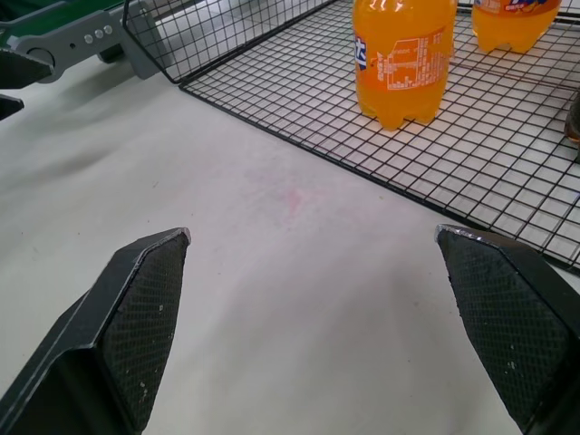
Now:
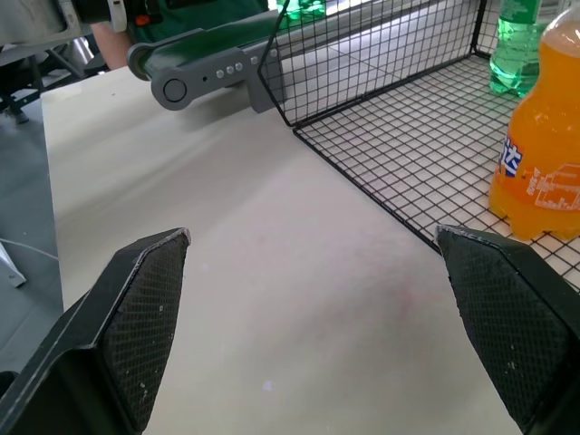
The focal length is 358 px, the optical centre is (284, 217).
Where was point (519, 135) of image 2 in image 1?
[359, 26]
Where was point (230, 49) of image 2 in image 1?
[95, 12]
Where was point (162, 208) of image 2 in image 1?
[48, 180]
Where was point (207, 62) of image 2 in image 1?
[71, 26]
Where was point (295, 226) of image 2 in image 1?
[183, 164]
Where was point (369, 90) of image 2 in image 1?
[249, 39]
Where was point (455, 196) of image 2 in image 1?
[331, 109]
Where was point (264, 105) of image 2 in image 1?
[147, 70]
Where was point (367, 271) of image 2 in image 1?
[253, 184]
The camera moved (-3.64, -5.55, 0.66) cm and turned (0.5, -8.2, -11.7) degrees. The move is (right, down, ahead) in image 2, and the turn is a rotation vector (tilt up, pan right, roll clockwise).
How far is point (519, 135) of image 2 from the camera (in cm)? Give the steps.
In image 1: (359, 26)
Lens distortion: small
Without the rotation = (359, 26) rotated by (-0.5, 8.2, 11.7) degrees = (453, 46)
Shift in y = 46 − 135 = -89 px
Pixels from centre = 46 − 217 = -171 px
Depth = (focal length × move down − pixels from centre × move ahead) ÷ shift = (358 × (-5.55) − (-171) × 0.66) ÷ (-89) = (-1986.9 − (-112.86)) ÷ (-89) = -1874.04 ÷ (-89) = 21.1 cm
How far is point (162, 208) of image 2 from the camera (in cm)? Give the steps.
In image 1: (48, 180)
Lens distortion: small
Without the rotation = (48, 180) rotated by (-0.5, 8.2, 11.7) degrees = (126, 147)
Shift in y = 147 − 208 = -61 px
Pixels from centre = 147 − 217 = -70 px
Depth = (focal length × move down − pixels from centre × move ahead) ÷ shift = (358 × (-5.55) − (-70) × 0.66) ÷ (-61) = (-1986.9 − (-46.2)) ÷ (-61) = -1940.7 ÷ (-61) = 31.8 cm
